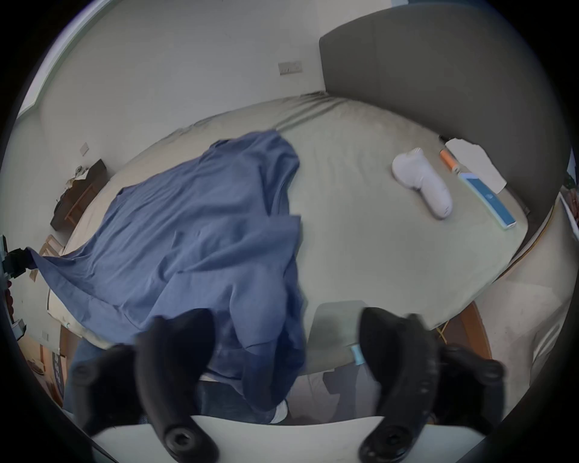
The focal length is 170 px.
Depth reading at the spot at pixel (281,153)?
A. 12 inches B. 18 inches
A.
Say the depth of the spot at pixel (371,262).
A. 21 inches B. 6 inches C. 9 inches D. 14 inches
B.
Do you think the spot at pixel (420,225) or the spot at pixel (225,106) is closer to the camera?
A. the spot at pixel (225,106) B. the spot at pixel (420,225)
B.
